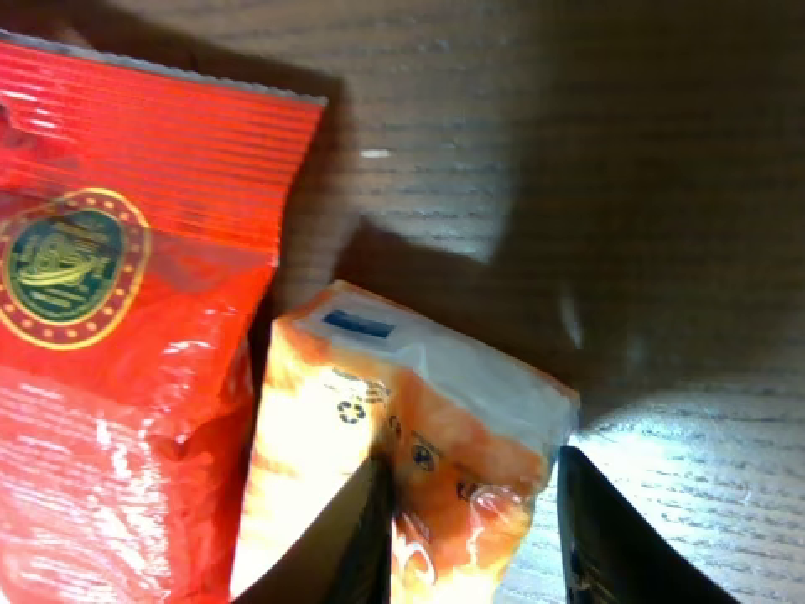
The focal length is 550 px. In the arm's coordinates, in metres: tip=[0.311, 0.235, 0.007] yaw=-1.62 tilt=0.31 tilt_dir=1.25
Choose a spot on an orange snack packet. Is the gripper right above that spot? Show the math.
Orange snack packet: pixel (386, 386)
Going straight down, the gripper lands at: (460, 499)
Offset right in the picture ≈ -0.010 m
Offset up in the picture ≈ 0.024 m
Picture right, in the arm's axes = (cos(yaw), sin(yaw)) = (cos(-1.62), sin(-1.62)) = (-0.049, -0.999)
Picture up, in the arm's axes = (-sin(yaw), cos(yaw)) = (0.999, -0.049)
Move = offset right × picture right + offset up × picture up = -0.010 × (-0.049, -0.999) + 0.024 × (0.999, -0.049) = (0.024, 0.009) m
New position = tip + move = (0.311, 0.235) + (0.024, 0.009) = (0.335, 0.244) m
Distance to move = √(0.024² + 0.009²) = 0.026 m
Lined up (within 0.02 m)? 0.026 ≥ 0.02, so no
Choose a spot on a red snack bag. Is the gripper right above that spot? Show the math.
Red snack bag: pixel (118, 161)
Going straight down, the gripper lands at: (460, 499)
Offset right in the picture ≈ -0.060 m
Offset up in the picture ≈ 0.056 m
Picture right, in the arm's axes = (cos(yaw), sin(yaw)) = (cos(-1.62), sin(-1.62)) = (-0.049, -0.999)
Picture up, in the arm's axes = (-sin(yaw), cos(yaw)) = (0.999, -0.049)
Move = offset right × picture right + offset up × picture up = -0.060 × (-0.049, -0.999) + 0.056 × (0.999, -0.049) = (0.059, 0.057) m
New position = tip + move = (0.311, 0.235) + (0.059, 0.057) = (0.370, 0.292) m
Distance to move = √(0.059² + 0.057²) = 0.082 m
Lined up (within 0.02 m)? 0.082 ≥ 0.02, so no
